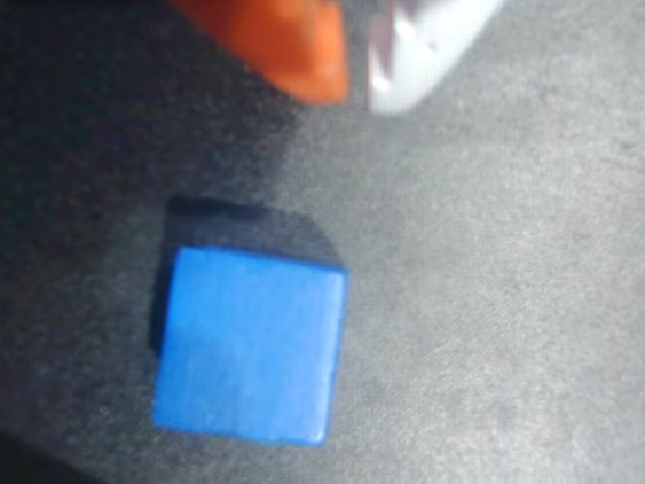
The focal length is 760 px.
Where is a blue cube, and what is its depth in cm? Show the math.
Location: (250, 349)
Edge pixels: (238, 436), (263, 256)
Size in the image = √((263 - 238)² + (436 - 256)²) = 182 px
True size ≈ 3.0 cm
Distance = focal length · true size / size in the image = 760 · 3.0 / 182 = 12.5 cm
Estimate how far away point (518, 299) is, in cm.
16.3
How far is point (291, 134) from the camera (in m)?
0.159
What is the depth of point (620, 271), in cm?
16.8
